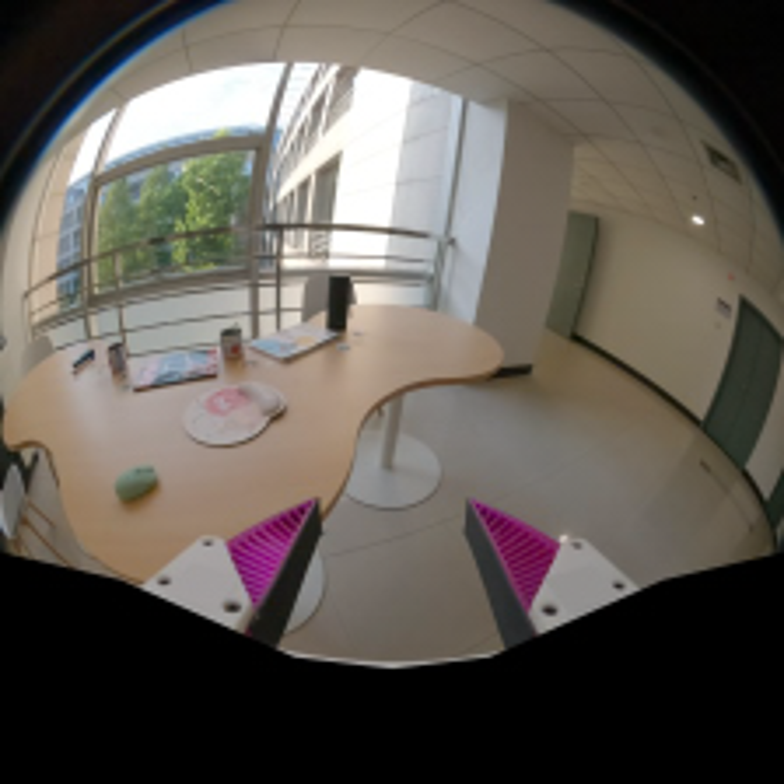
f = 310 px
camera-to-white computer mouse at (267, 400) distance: 664 mm
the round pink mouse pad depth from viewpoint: 614 mm
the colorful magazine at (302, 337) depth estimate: 1020 mm
